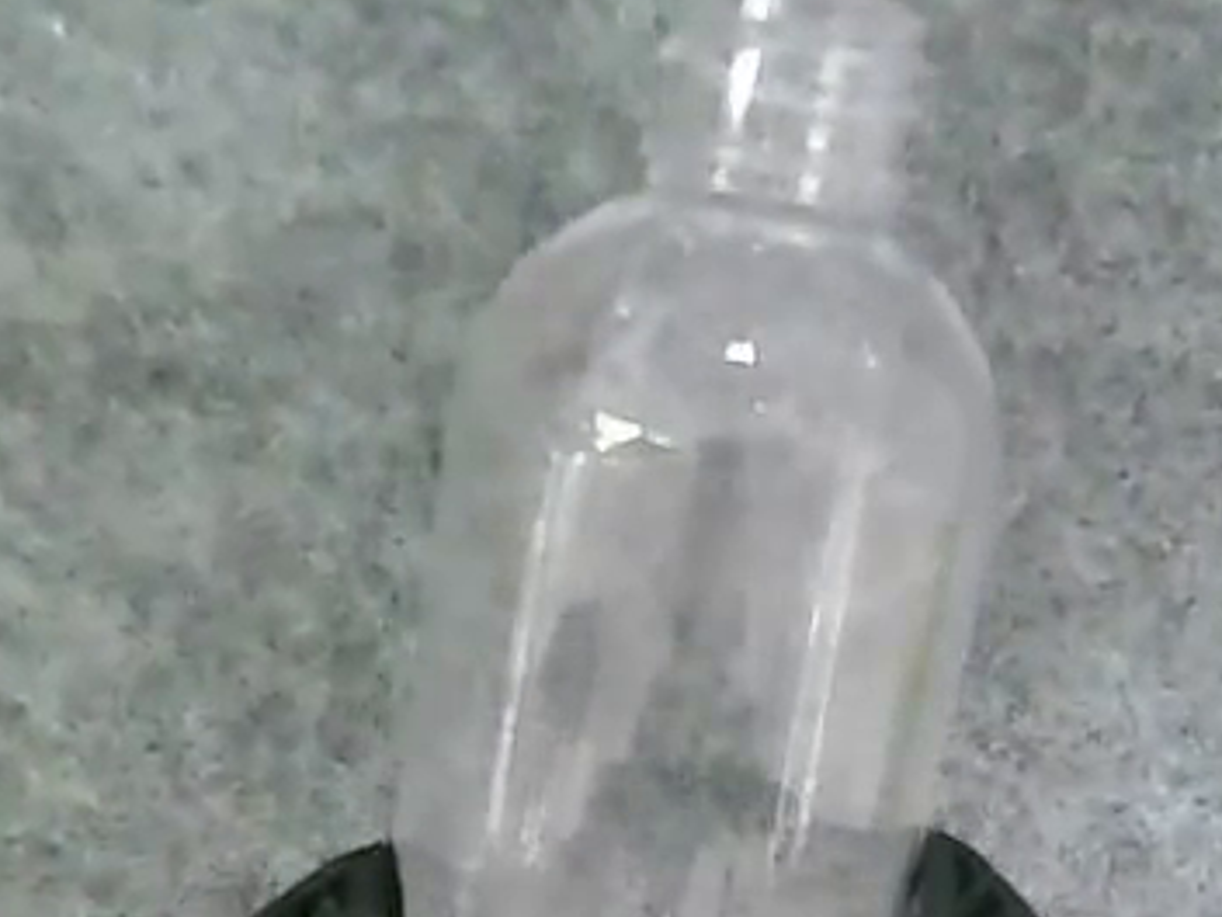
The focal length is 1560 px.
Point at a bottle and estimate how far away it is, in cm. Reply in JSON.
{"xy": [706, 543], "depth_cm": 13.1}
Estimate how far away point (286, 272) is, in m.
0.13
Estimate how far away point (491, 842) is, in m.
0.14
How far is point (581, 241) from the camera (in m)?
0.13
